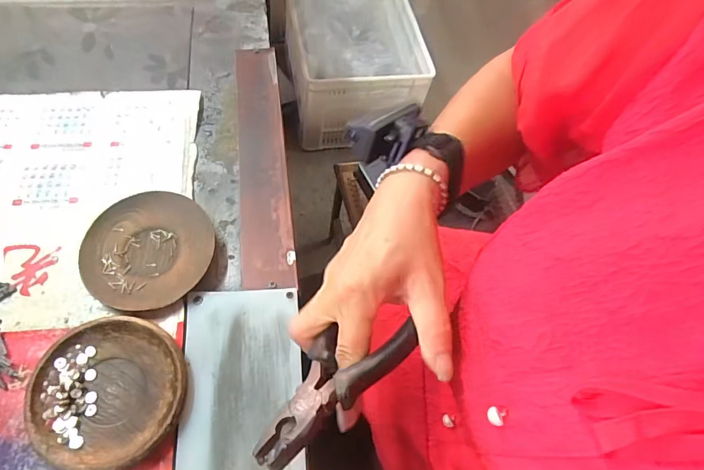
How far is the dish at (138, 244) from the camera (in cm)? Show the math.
Opposite edges: (79, 250), (215, 250)
Actual size ≈ 12.3 cm
Apparent size = 215 - 79 = 136 px
Focal length ≈ 430 px
Depth = focal length × actual size / apparent size = 430 × 12.3 / 136 = 38.9 cm
